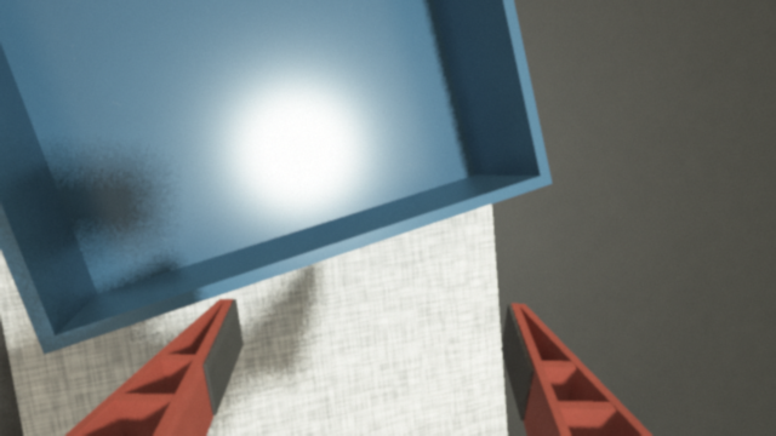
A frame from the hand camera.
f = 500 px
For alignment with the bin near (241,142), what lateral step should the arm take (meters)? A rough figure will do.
0.07 meters left or so.
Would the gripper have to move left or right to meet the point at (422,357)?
Right!
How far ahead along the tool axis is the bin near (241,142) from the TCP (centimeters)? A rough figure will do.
Estimated 14 centimeters.
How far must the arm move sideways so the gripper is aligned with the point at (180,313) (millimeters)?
Approximately 101 millimeters left.
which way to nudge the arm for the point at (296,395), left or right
Left, I think.
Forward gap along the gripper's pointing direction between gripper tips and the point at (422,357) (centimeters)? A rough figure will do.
That'd be 13 centimeters.
